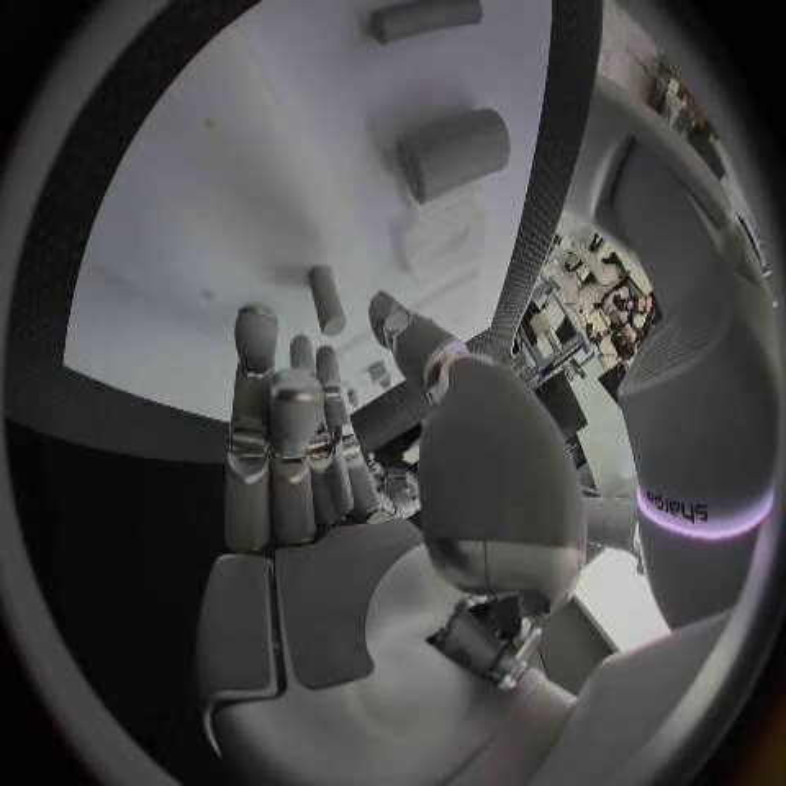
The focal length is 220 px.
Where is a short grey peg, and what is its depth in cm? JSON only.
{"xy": [328, 300], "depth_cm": 12.2}
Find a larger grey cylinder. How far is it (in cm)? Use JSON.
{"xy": [454, 153], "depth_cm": 8.5}
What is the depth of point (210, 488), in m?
0.289
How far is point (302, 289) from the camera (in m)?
0.140
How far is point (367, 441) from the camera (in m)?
0.625
